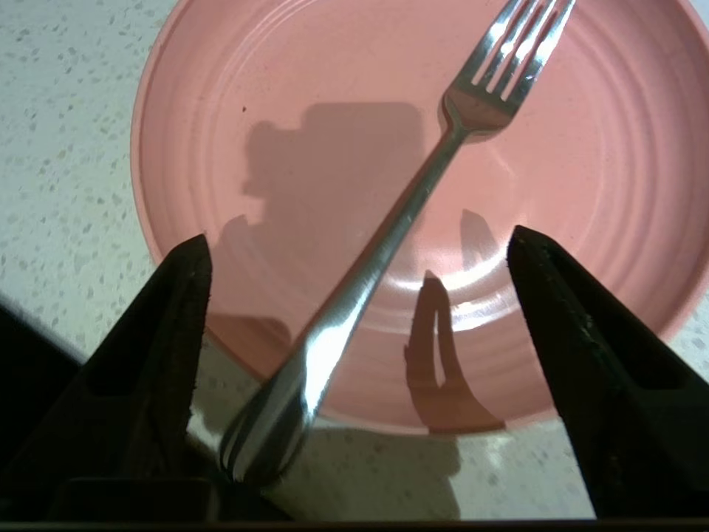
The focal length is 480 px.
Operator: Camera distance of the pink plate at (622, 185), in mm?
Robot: 175 mm.
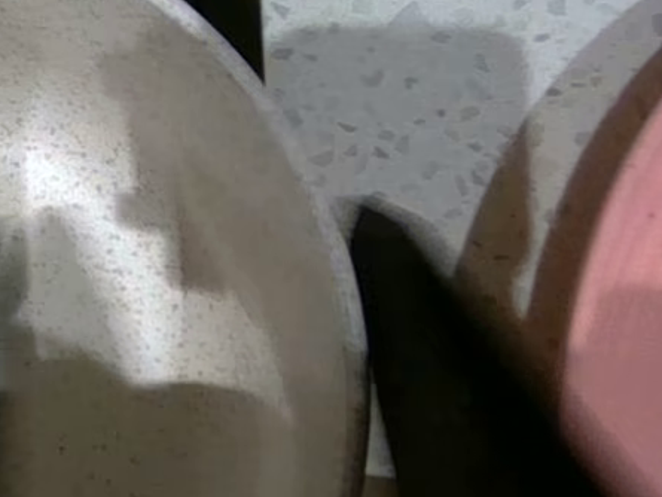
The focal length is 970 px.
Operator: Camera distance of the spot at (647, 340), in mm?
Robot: 177 mm.
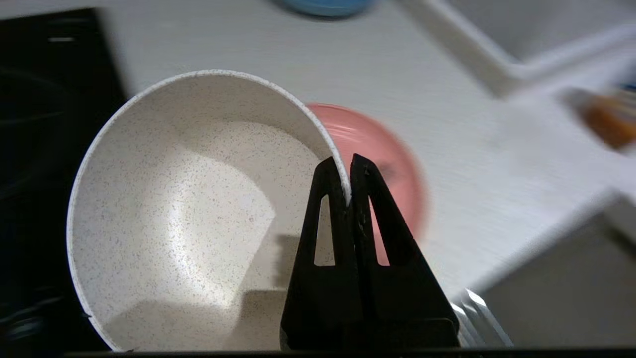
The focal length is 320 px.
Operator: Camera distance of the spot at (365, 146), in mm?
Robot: 351 mm.
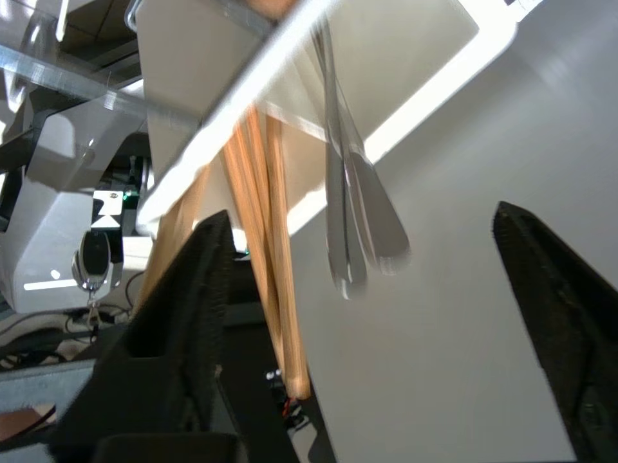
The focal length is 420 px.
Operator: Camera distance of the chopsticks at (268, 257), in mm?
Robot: 220 mm.
